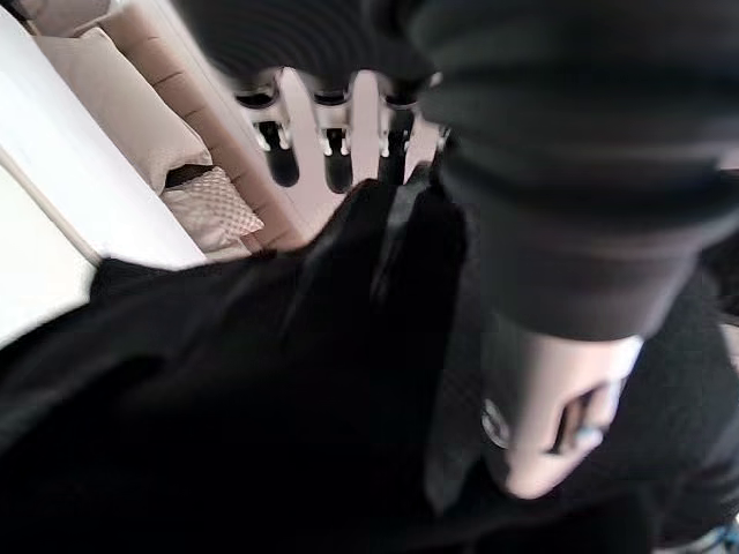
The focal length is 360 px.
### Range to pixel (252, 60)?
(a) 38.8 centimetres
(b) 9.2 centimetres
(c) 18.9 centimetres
b

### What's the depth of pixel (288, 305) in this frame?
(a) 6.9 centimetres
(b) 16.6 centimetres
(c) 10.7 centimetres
c

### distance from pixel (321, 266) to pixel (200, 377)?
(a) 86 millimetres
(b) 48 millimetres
b

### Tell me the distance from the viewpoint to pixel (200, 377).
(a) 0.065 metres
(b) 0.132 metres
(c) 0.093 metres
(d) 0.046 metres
c

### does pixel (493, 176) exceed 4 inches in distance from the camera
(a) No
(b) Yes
a

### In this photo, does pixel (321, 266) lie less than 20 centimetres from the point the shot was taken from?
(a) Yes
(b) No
a

